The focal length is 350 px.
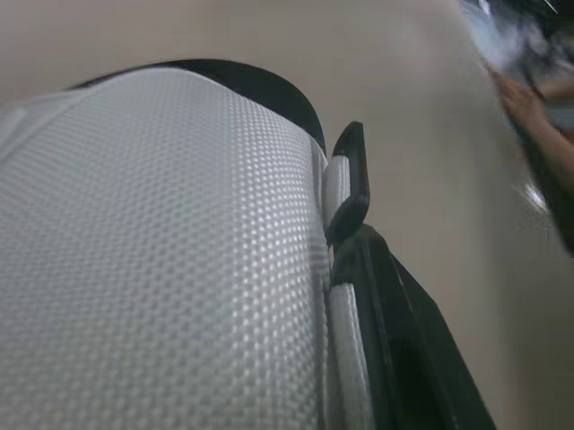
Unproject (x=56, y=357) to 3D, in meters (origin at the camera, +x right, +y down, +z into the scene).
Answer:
(-0.045, 0.028, 0.066)

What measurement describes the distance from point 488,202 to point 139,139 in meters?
0.232

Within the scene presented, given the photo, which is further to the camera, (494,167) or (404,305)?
(494,167)

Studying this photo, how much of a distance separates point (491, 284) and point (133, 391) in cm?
19.0

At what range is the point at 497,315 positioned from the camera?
0.180 metres

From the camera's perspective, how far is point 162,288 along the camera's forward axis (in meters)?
0.069

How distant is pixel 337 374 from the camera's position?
0.063 meters

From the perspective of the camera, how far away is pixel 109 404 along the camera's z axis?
61 millimetres

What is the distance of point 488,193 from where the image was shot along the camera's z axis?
24.5cm

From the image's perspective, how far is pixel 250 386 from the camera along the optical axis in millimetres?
63

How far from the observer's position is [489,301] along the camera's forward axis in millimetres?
184

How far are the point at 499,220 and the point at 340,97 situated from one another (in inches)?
5.35

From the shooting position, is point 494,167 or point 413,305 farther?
point 494,167

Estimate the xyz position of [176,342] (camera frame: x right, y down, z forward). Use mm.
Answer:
(-21, 25, 66)

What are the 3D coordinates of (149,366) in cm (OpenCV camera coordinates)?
(-2.6, 2.9, 6.5)

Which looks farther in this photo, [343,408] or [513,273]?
[513,273]

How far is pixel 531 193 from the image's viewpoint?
0.265 meters

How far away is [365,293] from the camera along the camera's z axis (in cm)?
6.5

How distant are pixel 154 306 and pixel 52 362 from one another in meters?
0.021
